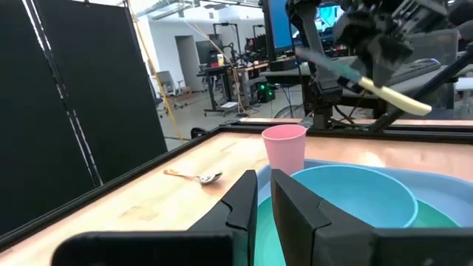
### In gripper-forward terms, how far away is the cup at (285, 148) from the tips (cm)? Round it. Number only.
30

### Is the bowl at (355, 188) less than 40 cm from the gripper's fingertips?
Yes.

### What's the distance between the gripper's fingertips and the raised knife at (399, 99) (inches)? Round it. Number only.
13

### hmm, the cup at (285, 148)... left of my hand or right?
right

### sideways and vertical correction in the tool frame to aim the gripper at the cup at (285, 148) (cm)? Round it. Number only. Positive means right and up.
(7, -11)

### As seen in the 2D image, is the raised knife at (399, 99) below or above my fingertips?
Above.

